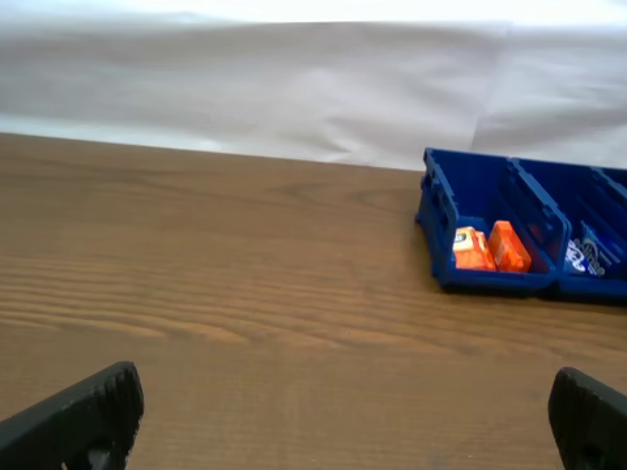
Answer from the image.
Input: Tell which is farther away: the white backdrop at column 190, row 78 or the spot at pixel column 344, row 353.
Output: white backdrop at column 190, row 78
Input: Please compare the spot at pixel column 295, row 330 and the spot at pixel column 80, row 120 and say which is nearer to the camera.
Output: spot at pixel column 295, row 330
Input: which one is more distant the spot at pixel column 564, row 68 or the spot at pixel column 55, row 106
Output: spot at pixel column 55, row 106
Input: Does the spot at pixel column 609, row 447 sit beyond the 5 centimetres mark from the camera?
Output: yes
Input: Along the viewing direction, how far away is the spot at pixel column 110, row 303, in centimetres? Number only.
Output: 35.1
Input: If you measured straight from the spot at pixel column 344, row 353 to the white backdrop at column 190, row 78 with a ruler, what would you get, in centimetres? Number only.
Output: 42.9
